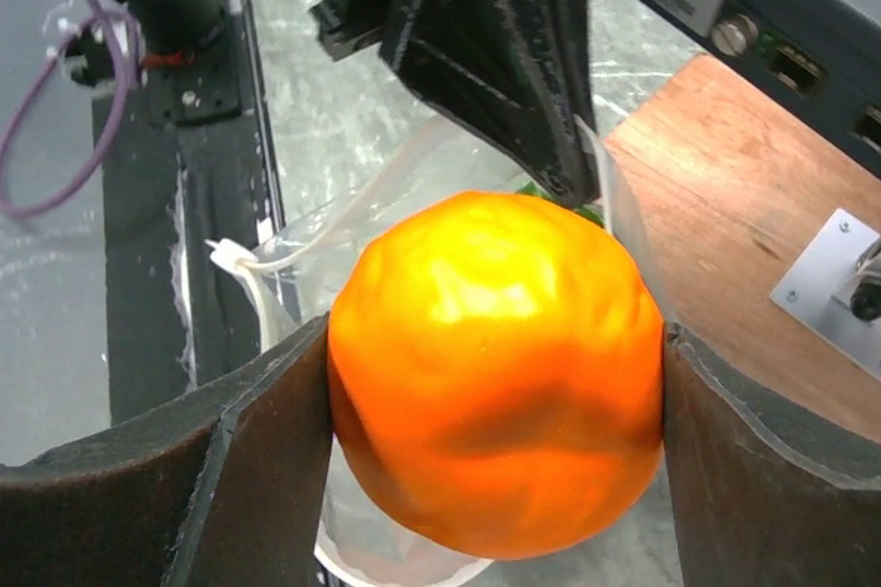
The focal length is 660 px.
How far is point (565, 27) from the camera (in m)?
0.198
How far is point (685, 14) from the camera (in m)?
0.196
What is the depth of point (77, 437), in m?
0.410
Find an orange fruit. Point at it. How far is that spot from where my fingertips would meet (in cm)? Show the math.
Where the fingertips would meet: at (503, 336), depth ≈ 14.9 cm
Orange fruit: at (496, 333), depth ≈ 11.6 cm
Forward = object depth − fingertip depth = 11.6 − 14.9 = -3.3 cm
Right of the fingertips ≈ 0.0 cm
Down from the fingertips ≈ -0.5 cm
Straight-line distance = √(forward² + right² + down²) = √((-3.3)² + 0.0² + (-0.5)²) = 3.3 cm
